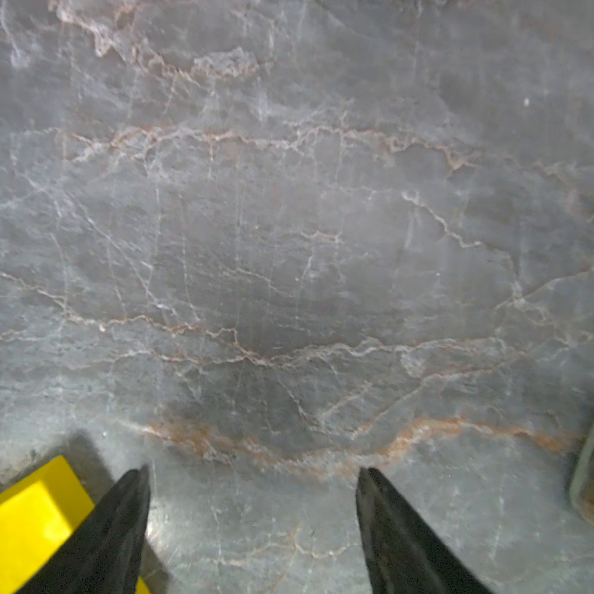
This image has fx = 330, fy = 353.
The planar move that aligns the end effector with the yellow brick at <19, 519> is 66 millimeters left and 6 millimeters down.
